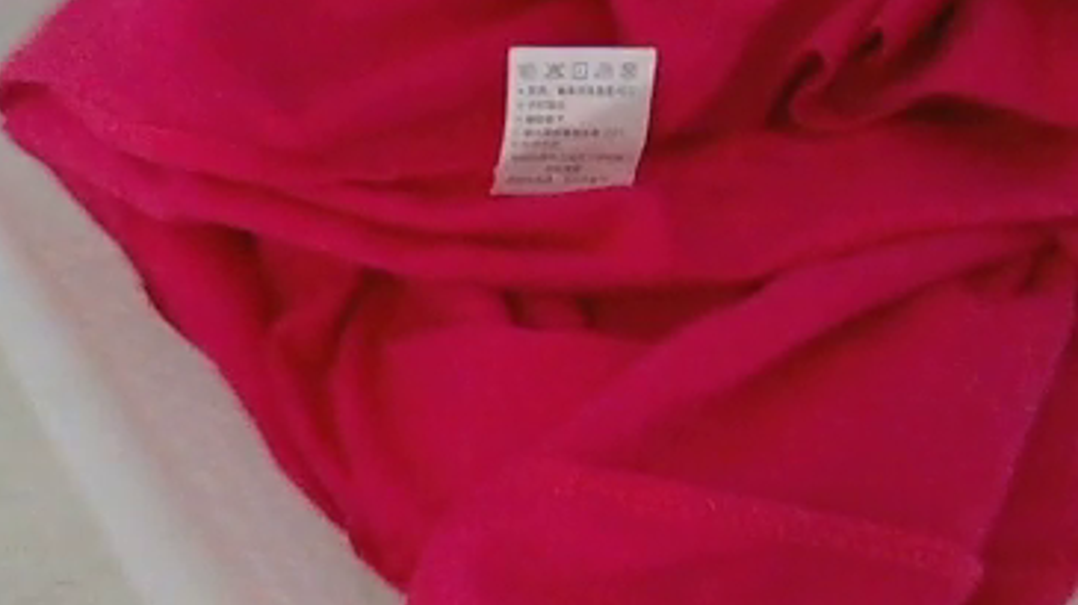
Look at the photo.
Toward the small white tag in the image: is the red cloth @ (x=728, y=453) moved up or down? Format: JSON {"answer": "up"}
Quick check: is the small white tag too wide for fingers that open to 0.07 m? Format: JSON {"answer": false}
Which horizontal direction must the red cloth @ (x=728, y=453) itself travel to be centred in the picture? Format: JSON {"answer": "left"}
